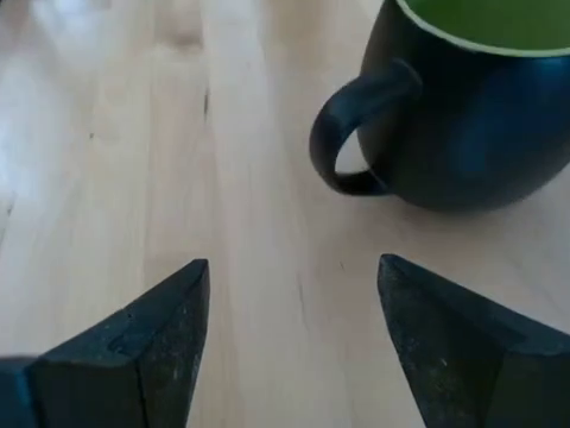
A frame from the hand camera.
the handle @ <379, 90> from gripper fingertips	8.5 centimeters
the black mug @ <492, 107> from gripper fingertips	9.9 centimeters
